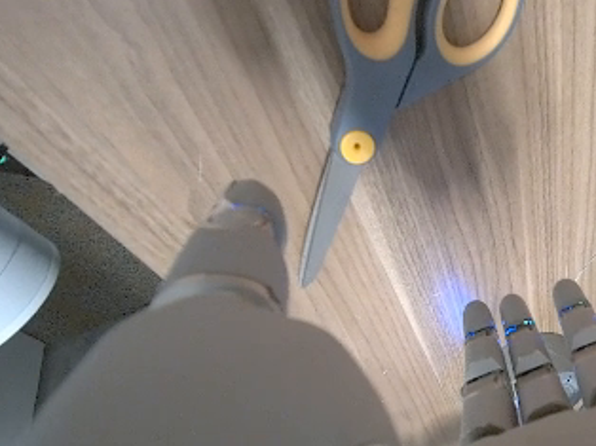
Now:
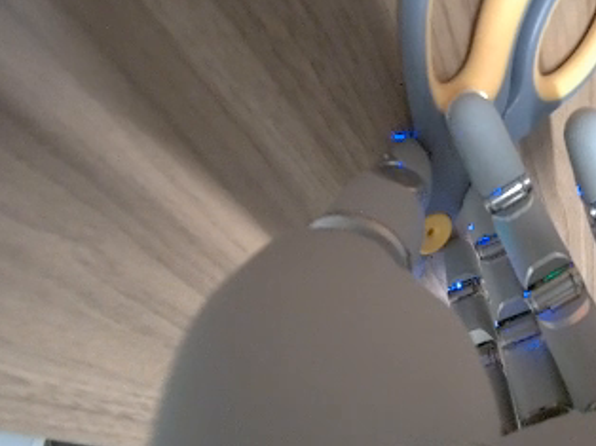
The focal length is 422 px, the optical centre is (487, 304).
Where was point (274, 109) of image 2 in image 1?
out of view
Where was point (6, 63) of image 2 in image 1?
out of view
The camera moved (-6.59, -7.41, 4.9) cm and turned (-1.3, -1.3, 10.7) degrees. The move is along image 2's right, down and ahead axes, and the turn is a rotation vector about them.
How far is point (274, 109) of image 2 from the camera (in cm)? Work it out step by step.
Match in image 1: out of view, so can't triangulate
Depth ≈ 8.9 cm
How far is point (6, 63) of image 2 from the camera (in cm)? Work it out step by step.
Match in image 1: out of view, so can't triangulate
Depth ≈ 6.4 cm
